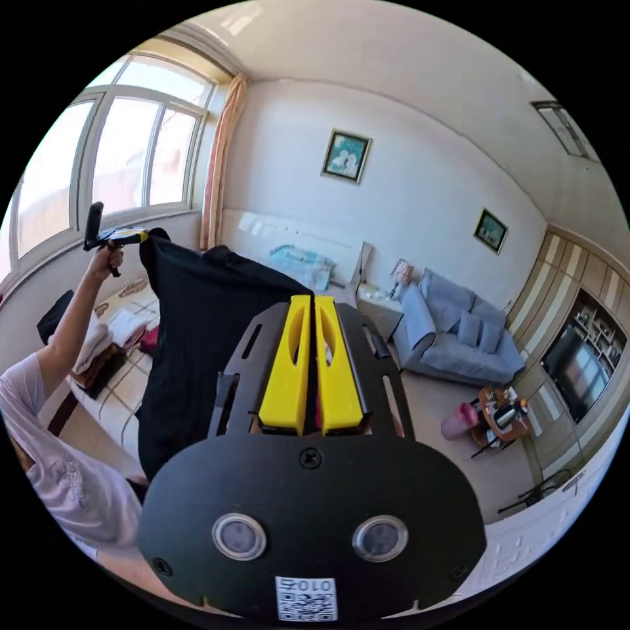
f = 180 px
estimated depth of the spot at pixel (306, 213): 7 ft
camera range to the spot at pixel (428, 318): 6 ft
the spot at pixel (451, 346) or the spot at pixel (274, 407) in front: The spot at pixel (274, 407)
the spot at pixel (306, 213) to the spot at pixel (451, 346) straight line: 8 ft
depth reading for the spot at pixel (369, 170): 6 ft
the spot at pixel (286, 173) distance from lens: 6 ft
